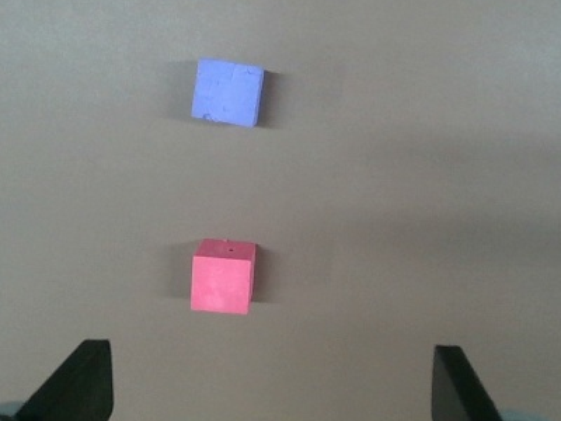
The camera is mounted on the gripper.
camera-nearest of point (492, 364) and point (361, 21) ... Point (361, 21).
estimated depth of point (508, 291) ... 62.4 centimeters.
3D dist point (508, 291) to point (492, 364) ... 9.2 centimeters.
